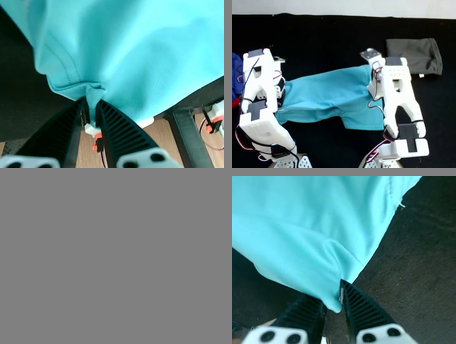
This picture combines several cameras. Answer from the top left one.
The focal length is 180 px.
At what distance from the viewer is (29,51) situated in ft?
0.421

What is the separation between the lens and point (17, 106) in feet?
0.550

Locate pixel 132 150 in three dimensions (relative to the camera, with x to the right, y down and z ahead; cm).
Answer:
(1.0, 3.1, 8.5)

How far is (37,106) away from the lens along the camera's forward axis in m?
0.175

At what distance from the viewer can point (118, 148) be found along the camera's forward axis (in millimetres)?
87

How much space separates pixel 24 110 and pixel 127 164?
0.439 feet

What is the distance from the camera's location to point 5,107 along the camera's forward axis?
165mm

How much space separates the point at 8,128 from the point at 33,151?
12.8cm

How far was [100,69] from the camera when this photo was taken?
0.431ft

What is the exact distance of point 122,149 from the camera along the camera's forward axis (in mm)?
86

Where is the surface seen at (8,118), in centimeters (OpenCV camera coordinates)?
(-10.1, 3.4, 17.7)

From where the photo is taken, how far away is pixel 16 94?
157 mm

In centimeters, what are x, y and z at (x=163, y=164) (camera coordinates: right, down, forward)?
(2.1, 3.3, 7.5)

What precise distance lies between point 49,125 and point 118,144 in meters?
0.039

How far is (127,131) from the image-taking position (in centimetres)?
9.7
